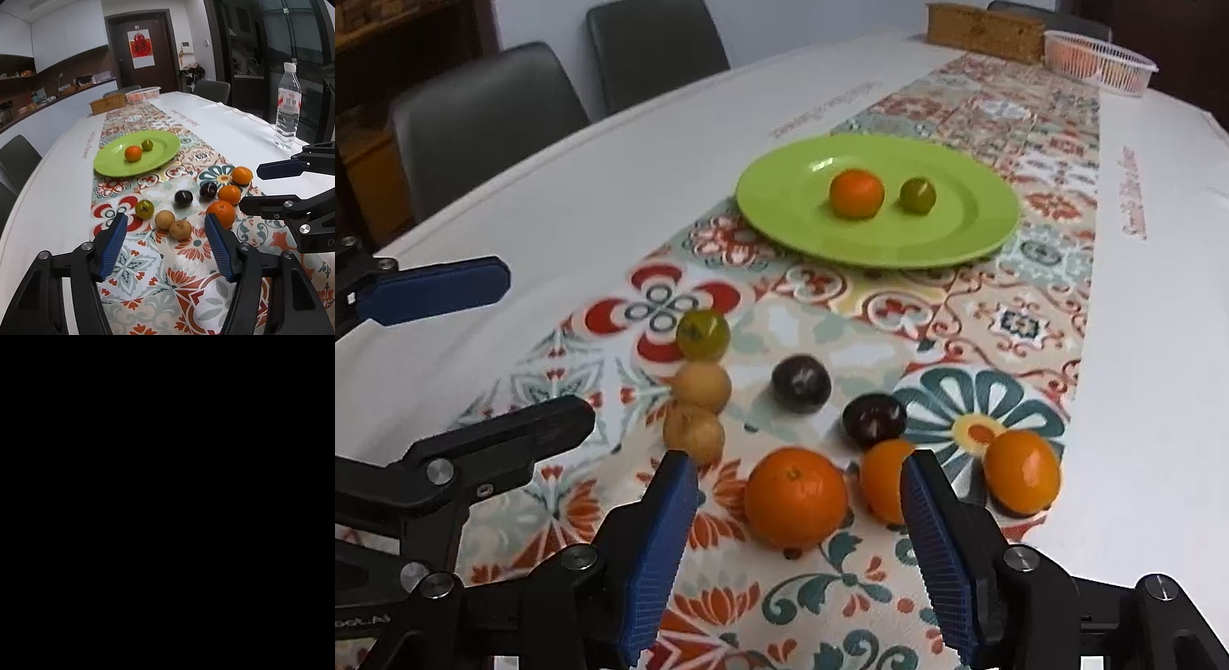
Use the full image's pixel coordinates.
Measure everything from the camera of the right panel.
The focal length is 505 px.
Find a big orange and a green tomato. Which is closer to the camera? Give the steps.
Big orange: at (796, 496), depth ≈ 17.4 cm
Green tomato: at (703, 333), depth ≈ 25.2 cm
Compare the depths: 17.4 < 25.2
Closer: big orange
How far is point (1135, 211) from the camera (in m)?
0.399
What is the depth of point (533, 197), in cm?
43.6
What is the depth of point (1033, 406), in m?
0.237
